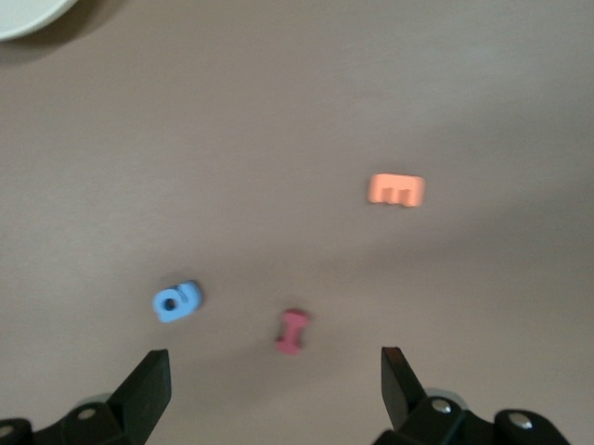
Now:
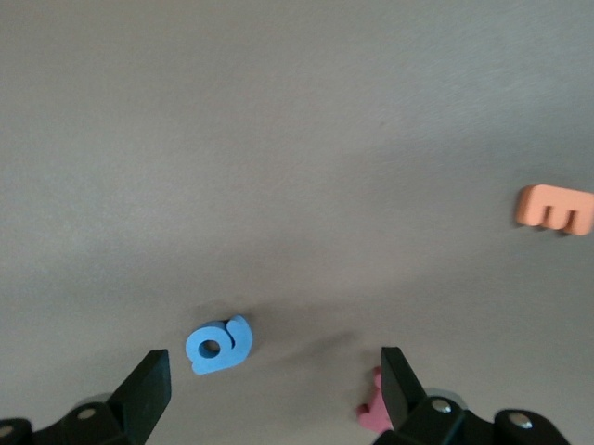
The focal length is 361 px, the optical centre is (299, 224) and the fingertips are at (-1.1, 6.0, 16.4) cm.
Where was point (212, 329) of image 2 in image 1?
[170, 291]
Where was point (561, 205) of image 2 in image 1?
[397, 186]
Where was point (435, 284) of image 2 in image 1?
[316, 248]
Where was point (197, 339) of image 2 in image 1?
[160, 298]
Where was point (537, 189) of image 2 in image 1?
[378, 177]
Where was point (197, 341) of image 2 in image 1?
[160, 300]
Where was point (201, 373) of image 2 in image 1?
[165, 321]
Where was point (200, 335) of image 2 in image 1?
[162, 295]
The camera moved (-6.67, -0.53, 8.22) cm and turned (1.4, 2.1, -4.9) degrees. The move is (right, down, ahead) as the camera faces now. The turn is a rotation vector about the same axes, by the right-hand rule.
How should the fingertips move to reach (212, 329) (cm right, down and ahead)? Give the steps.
Same point in image 1: (170, 291)
Lens distortion: small
With the camera's turn undone = (170, 291) rotated by (-1.4, -2.1, 4.9) degrees = (148, 289)
Disparity in x = 148 - 212 = -64 px
Pixels from centre = 148 - 299 = -151 px
Depth = (focal length * move right - pixels from centre * move ahead) / disparity = (361 * (-6.67) - (-151) * 8.22) / (-64) = (-2407.87 - (-1241.22)) / (-64) = -1166.65 / (-64) = 18.2 cm
Right of the camera = (x - centre x) * depth / focal length = (212 - 299) * 18.2 / 361 = -4.4 cm
Down from the camera = (y - centre y) * depth / focal length = (329 - 224) * 18.2 / 361 = 5.3 cm
Offset = (right, down, depth) - fingertips = (-4.4, 5.3, 18.2) - (-1.1, 6.0, 16.4) = (-3.3, -0.7, 1.8) cm
Between the fingers? no
